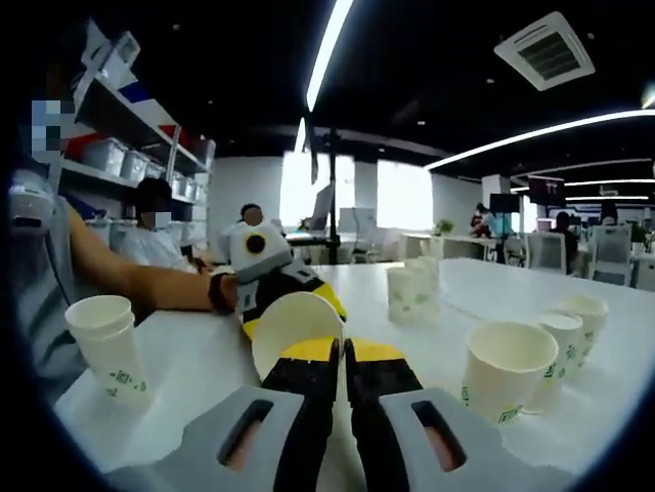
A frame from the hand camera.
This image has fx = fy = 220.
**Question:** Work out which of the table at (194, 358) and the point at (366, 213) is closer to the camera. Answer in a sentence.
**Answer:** Comparing the table at (194, 358) with the point at (366, 213), the nearer to the camera is the table at (194, 358).

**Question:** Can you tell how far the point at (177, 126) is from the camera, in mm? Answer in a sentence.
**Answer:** Measured from the camera, the point at (177, 126) is 1629 mm away.

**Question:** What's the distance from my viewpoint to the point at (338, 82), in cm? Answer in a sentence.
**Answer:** From the lens, the point at (338, 82) is about 240.8 cm away.

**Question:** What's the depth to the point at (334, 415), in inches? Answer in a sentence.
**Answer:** The point at (334, 415) appears at a camera distance of 5.4 in.

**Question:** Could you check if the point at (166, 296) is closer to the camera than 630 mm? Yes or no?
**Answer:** yes

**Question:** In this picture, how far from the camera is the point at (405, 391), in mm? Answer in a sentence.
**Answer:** Along the camera's viewing axis, the point at (405, 391) is 62 mm out.

